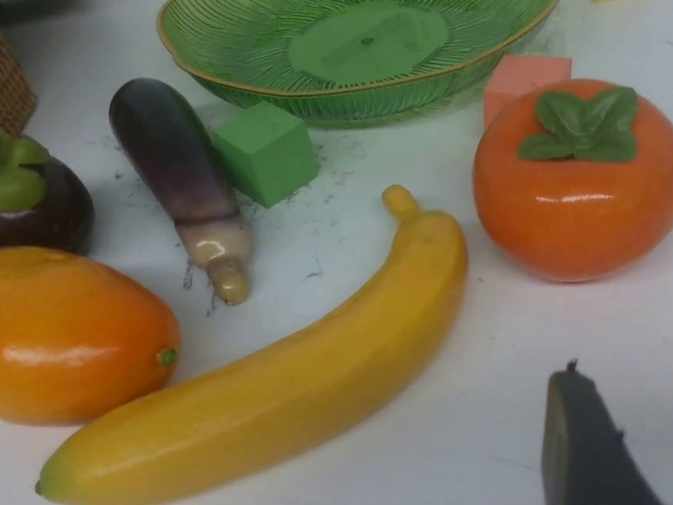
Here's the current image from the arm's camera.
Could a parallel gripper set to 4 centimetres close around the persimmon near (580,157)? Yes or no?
no

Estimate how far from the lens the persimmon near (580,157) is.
26.2 centimetres

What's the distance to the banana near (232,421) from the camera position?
22.4 centimetres

